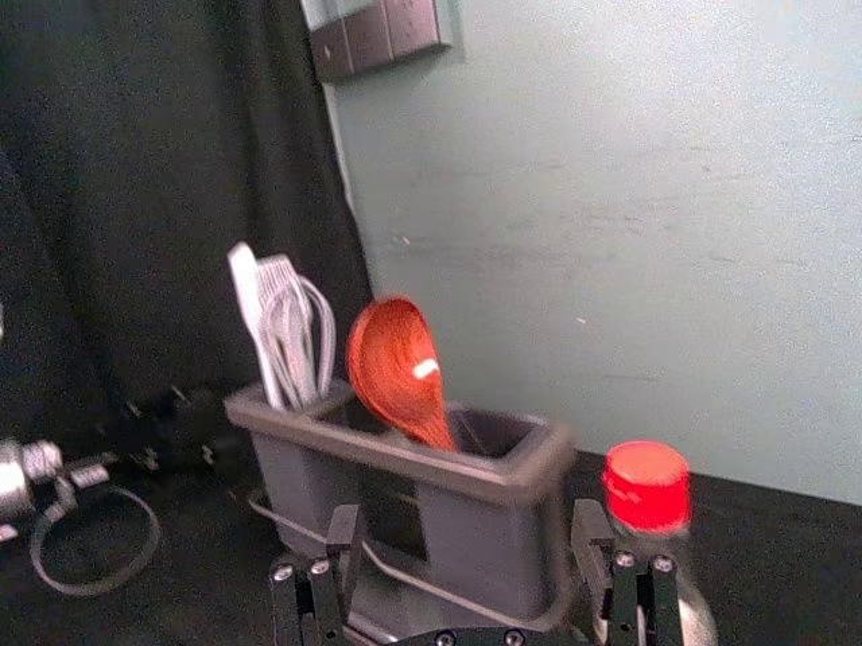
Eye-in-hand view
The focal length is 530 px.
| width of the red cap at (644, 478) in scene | 0.030m |
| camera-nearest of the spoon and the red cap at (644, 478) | The red cap |
